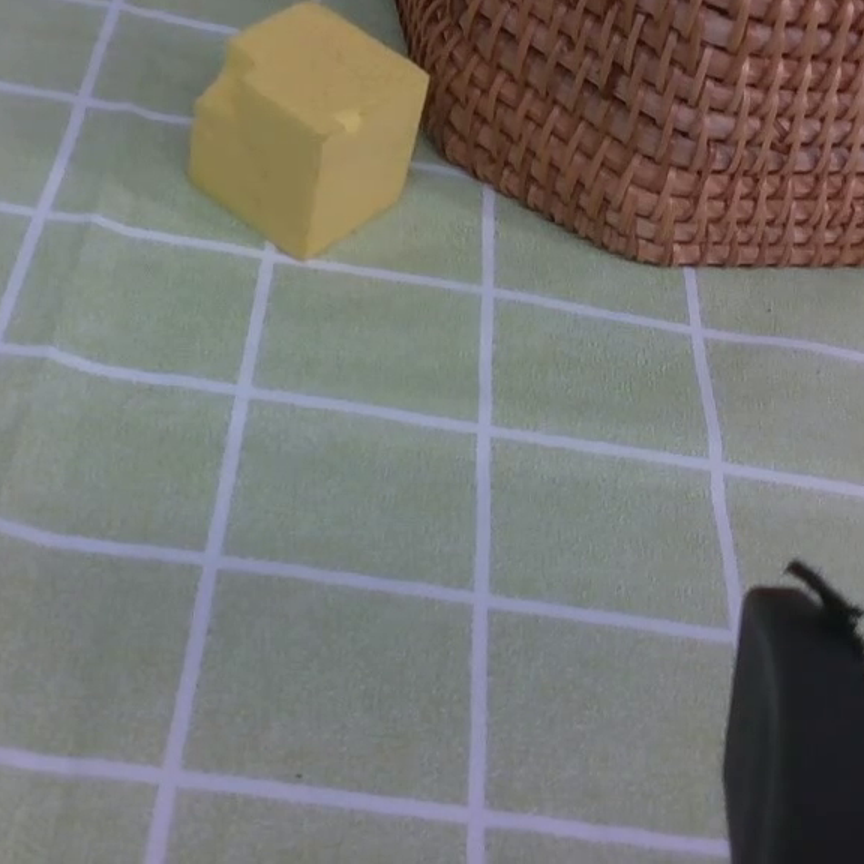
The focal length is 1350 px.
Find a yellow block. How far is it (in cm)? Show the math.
Pixel: (308, 126)
Edge pixels: (246, 224), (368, 35)
Apparent size = √((368 − 246)² + (224 − 35)²) = 225 px
Actual size ≈ 4.8 cm
Depth = focal length × actual size / apparent size = 1350 × 4.8 / 225 = 28.8 cm
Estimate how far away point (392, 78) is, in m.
0.28
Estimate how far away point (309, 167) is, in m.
0.28
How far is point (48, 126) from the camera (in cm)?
30.5
